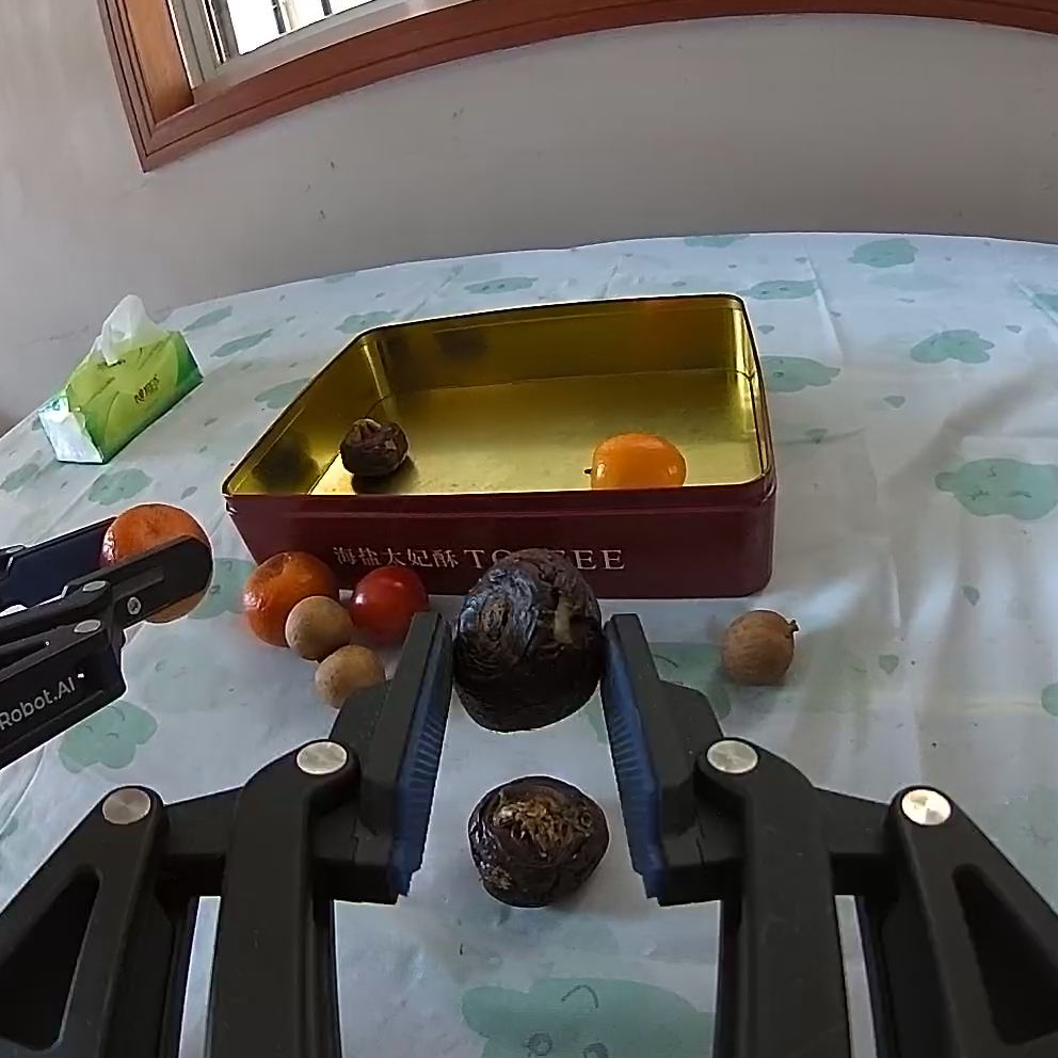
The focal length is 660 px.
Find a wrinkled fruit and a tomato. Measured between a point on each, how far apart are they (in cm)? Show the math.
Wrinkled fruit: at (372, 449), depth ≈ 34.8 cm
Tomato: at (389, 603), depth ≈ 24.3 cm
Gap across the image ≈ 6.9 cm
Depth gap = 34.8 − 24.3 = 10.5 cm
Total distance = √(gap across the image² + depth gap²) = √(6.9² + 10.5²) = 12.6 cm
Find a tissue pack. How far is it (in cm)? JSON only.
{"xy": [123, 394], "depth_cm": 47.4}
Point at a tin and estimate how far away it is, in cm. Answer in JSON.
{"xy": [422, 521], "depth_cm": 25.2}
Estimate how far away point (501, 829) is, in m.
0.16
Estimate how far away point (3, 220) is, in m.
1.05
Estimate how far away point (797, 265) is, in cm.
50.2
